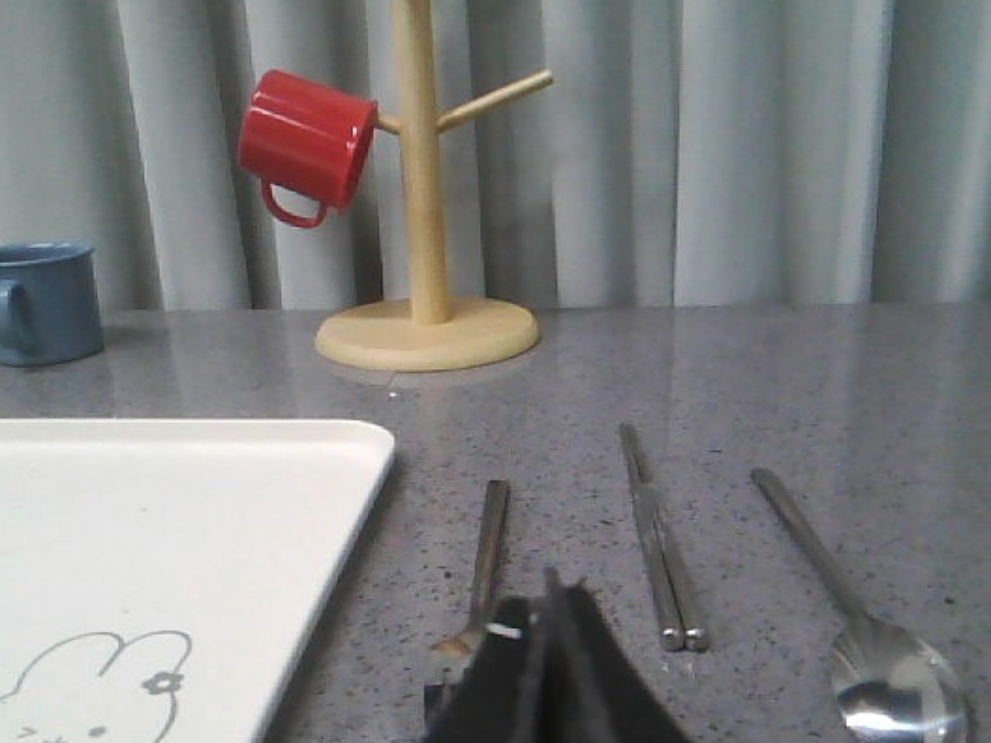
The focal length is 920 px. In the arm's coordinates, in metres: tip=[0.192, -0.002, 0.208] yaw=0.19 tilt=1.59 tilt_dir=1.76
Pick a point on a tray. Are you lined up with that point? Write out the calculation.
Tray: at (126, 548)
Going straight down, the gripper lands: below the image
Offset right in the image ≈ -0.168 m
Offset up in the image ≈ 0.219 m
Image right, in the arm's axes = (cos(yaw), sin(yaw)) = (cos(0.19), sin(0.19)) = (0.982, 0.189)
Image up, in the arm's axes = (-sin(yaw), cos(yaw)) = (-0.189, 0.982)
Move = offset right · image right + offset up · image up = -0.168 · (0.982, 0.189) + 0.219 · (-0.189, 0.982) = (-0.206, 0.183) m
New position = tip + move = (0.192, -0.002) + (-0.206, 0.183) = (-0.014, 0.181) m
Length of the move = √((-0.206)² + 0.183²) = 0.276 m
Lined up (within 0.02 m)? 0.276 ≥ 0.02, so no
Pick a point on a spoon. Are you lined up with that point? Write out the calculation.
Spoon: at (866, 631)
Going straight down, the gripper lands: below the image
Offset right in the image ≈ 0.092 m
Offset up in the image ≈ 0.152 m
Image right, in the arm's axes = (cos(yaw), sin(yaw)) = (cos(0.19), sin(0.19)) = (0.982, 0.189)
Image up, in the arm's axes = (-sin(yaw), cos(yaw)) = (-0.189, 0.982)
Move = offset right · image right + offset up · image up = 0.092 · (0.982, 0.189) + 0.152 · (-0.189, 0.982) = (0.062, 0.167) m
New position = tip + move = (0.192, -0.002) + (0.062, 0.167) = (0.254, 0.165) m
Length of the move = √(0.062² + 0.167²) = 0.178 m
Lined up (within 0.02 m)? 0.178 ≥ 0.02, so no
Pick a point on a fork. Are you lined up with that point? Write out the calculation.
Fork: at (485, 567)
Going straight down, the gripper lands: below the image
Offset right in the image ≈ -0.029 m
Offset up in the image ≈ 0.196 m
Image right, in the arm's axes = (cos(yaw), sin(yaw)) = (cos(0.19), sin(0.19)) = (0.982, 0.189)
Image up, in the arm's axes = (-sin(yaw), cos(yaw)) = (-0.189, 0.982)
Move = offset right · image right + offset up · image up = -0.029 · (0.982, 0.189) + 0.196 · (-0.189, 0.982) = (-0.066, 0.187) m
New position = tip + move = (0.192, -0.002) + (-0.066, 0.187) = (0.126, 0.185) m
Length of the move = √((-0.066)² + 0.187²) = 0.198 m
Lined up (within 0.02 m)? 0.198 ≥ 0.02, so no
